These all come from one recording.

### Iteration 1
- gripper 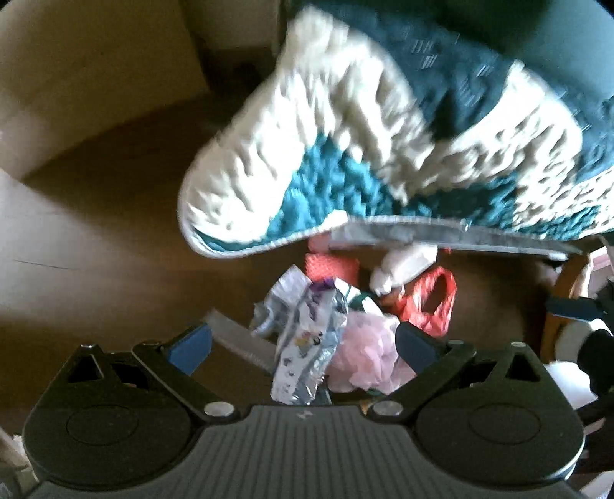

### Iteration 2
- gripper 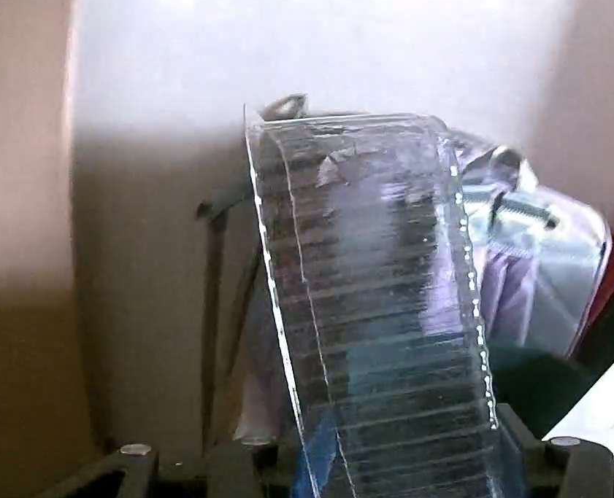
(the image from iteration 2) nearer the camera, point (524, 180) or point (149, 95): Point (524, 180)
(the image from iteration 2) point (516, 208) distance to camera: 441 mm
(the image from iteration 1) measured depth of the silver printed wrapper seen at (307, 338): 347 mm
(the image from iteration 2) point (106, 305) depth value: 776 mm
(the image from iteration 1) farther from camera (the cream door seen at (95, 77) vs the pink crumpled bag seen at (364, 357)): The cream door
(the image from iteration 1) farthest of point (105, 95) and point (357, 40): Point (105, 95)
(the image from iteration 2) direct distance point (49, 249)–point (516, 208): 535 mm
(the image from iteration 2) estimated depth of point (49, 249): 630 mm
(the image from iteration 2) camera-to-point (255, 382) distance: 686 mm
